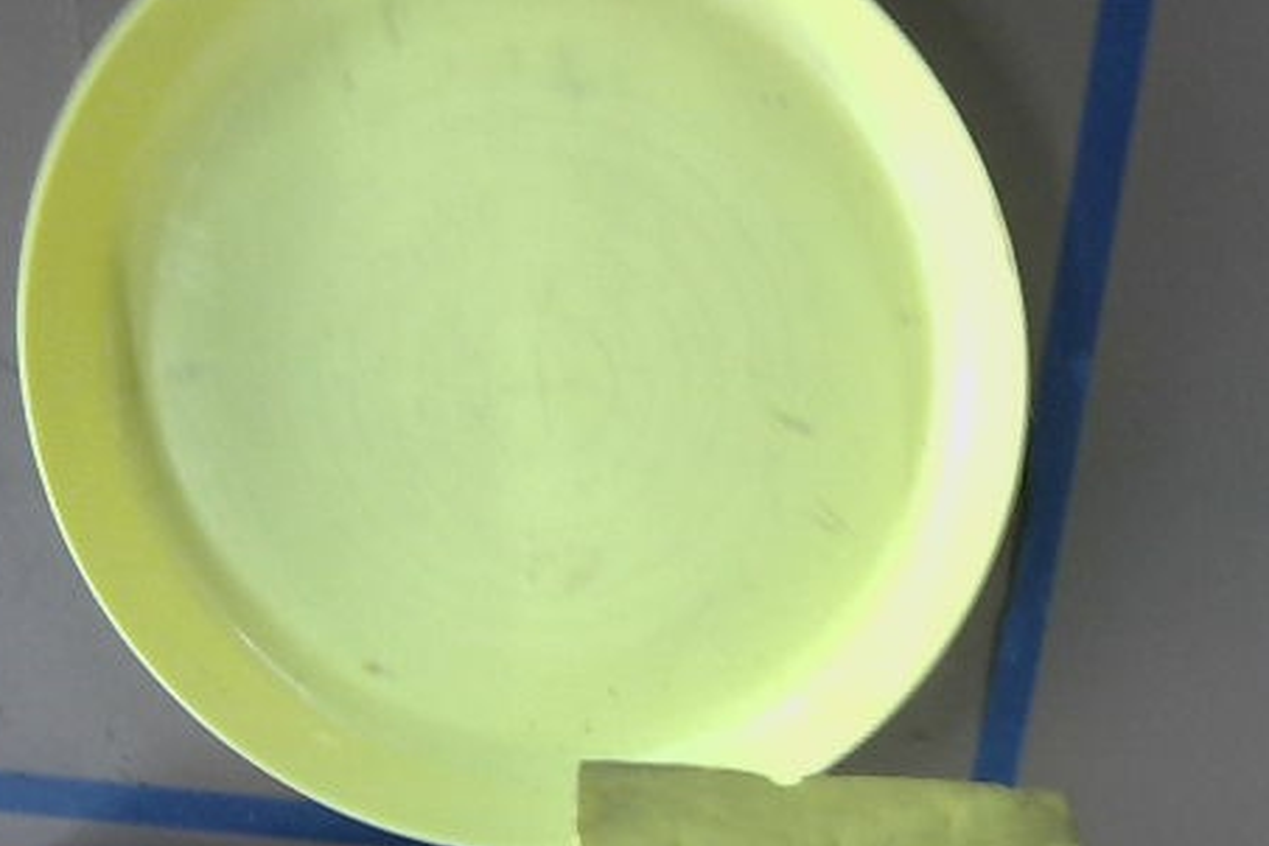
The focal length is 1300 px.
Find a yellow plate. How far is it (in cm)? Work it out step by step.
Position in the image: (525, 340)
Endpoints: (21, 359), (1026, 359)
Size in the image = 1026 − 21 = 1005 px
Real size ≈ 18.4 cm
Distance = focal length × real size ÷ size in the image = 1300 × 18.4 ÷ 1005 = 23.8 cm
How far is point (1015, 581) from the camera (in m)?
0.272
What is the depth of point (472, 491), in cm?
26.2
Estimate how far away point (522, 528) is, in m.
0.264
